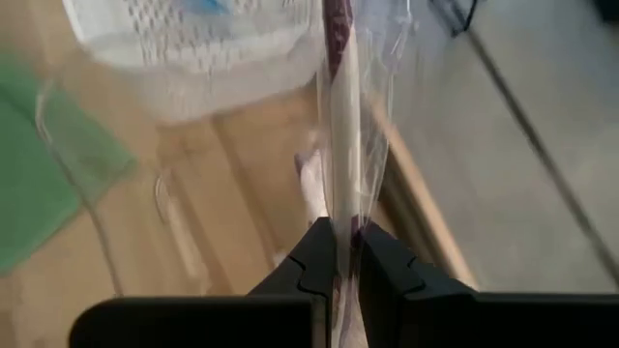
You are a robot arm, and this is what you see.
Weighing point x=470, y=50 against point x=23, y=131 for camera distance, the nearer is point x=23, y=131.
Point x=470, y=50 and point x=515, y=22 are 0.41 metres apart.
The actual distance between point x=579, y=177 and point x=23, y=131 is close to 1.92 metres.
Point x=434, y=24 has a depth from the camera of 1.51 metres.
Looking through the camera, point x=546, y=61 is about 1.64 metres away.
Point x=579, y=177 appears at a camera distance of 1.47 metres.
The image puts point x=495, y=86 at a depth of 1.50 metres.
